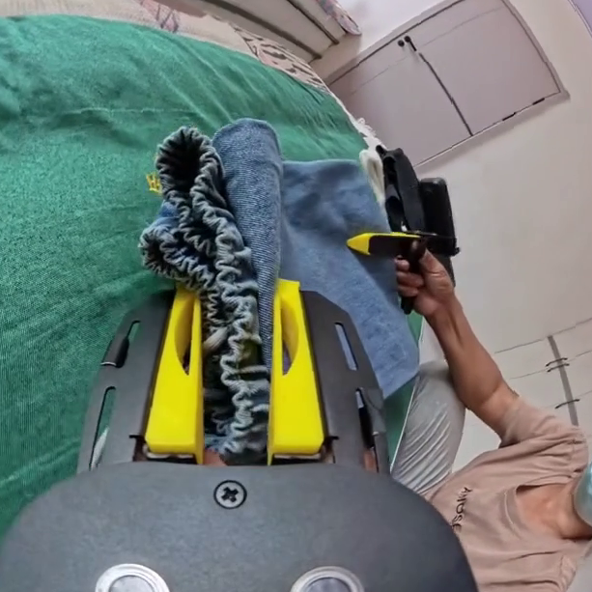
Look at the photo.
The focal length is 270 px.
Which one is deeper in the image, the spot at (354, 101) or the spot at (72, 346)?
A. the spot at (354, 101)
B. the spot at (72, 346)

A.

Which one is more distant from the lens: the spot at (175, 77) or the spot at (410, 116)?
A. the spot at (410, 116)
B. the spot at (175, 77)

A.

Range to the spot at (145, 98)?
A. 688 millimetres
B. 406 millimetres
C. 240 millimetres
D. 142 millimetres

C.

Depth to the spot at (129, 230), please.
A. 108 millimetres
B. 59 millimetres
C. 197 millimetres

C.

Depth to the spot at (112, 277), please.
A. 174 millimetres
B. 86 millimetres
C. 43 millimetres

A.

